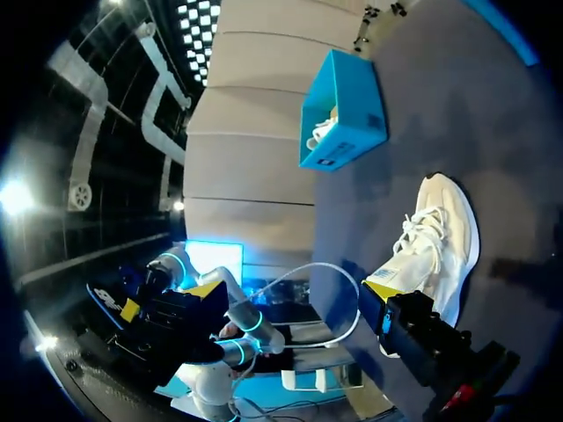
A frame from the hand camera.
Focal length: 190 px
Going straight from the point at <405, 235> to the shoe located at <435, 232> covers 0.049 m.
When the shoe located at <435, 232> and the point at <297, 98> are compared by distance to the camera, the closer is the shoe located at <435, 232>.
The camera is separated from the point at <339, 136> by 0.420 m.
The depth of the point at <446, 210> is 0.190 m.
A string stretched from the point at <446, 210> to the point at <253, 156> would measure 1.804 m.
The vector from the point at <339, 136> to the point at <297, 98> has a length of 1.936 m.
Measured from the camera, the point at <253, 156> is 1.778 m away.
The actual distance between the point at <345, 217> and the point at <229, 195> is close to 1.506 m.
